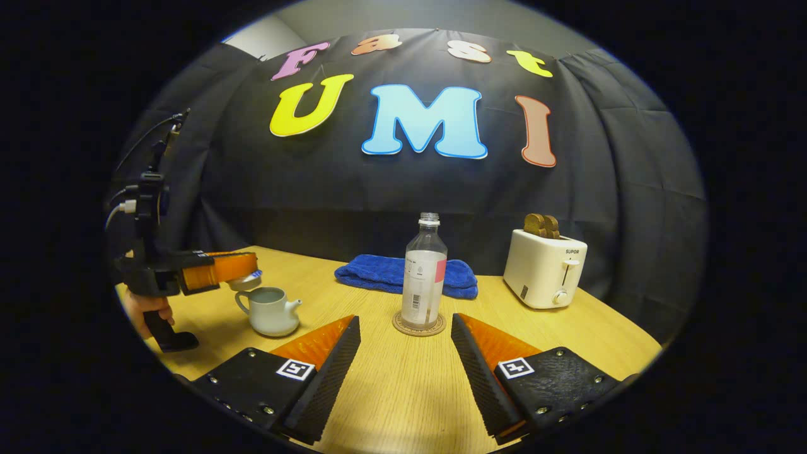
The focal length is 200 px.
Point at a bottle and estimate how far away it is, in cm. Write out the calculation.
Location: (427, 251)
Opposite edges: (404, 269), (444, 272)
Apparent size = sqrt((444 - 404)^2 + (272 - 269)^2) = 40 px
Real size ≈ 5.2 cm
Distance from the camera = focal length * real size / apparent size = 200 * 5.2 / 40 = 26.0 cm
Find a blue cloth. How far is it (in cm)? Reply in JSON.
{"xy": [374, 272], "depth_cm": 43.0}
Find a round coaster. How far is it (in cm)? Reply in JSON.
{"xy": [421, 333], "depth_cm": 25.8}
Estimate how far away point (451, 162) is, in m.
0.488
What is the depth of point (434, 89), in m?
0.468
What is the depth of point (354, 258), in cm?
53.7
